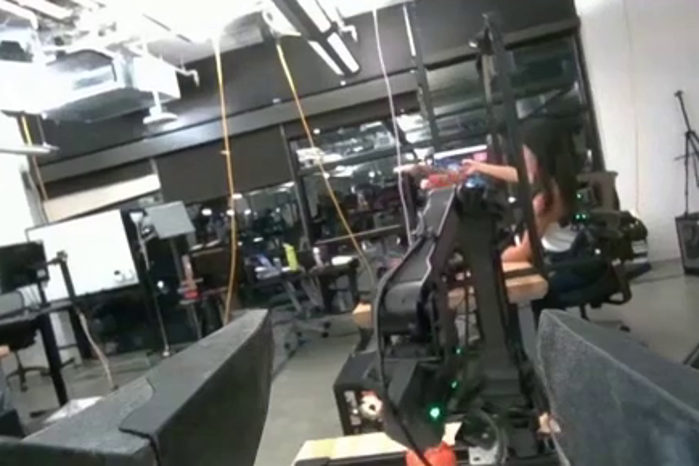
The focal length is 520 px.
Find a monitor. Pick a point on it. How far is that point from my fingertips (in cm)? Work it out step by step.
Where the fingertips would meet: pixel (405, 337), depth: about 11.0 cm
Monitor: pixel (21, 270), depth: about 343.7 cm
Forward = object depth - fingertip depth = 343.7 - 11.0 = 332.7 cm
Right of the fingertips: about -224.3 cm
Down from the fingertips: about 14.3 cm
Total distance = sqrt(forward^2 + right^2 + down^2) = sqrt(332.7^2 + (-224.3)^2 + 14.3^2) = 401.5 cm
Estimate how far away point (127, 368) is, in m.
4.74
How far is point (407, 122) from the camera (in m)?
4.76
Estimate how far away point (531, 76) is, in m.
4.95
